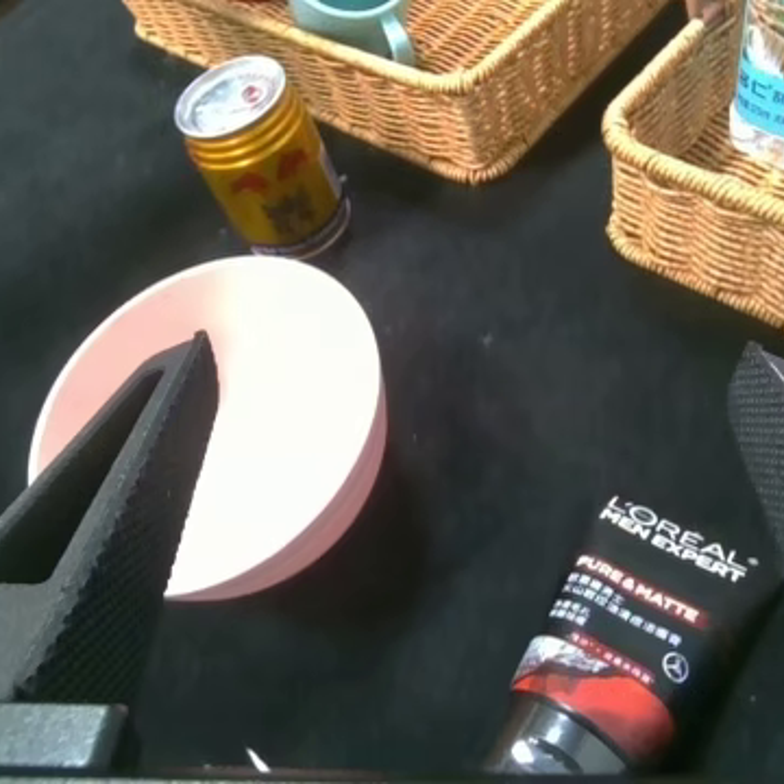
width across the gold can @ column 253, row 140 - 2.4 inches
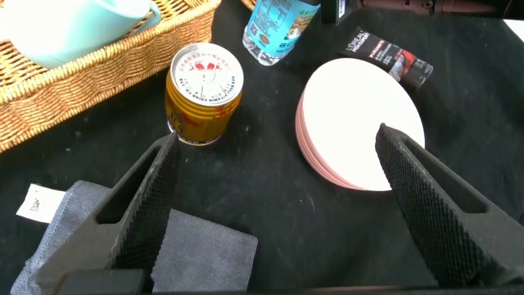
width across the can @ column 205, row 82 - 2.4 inches
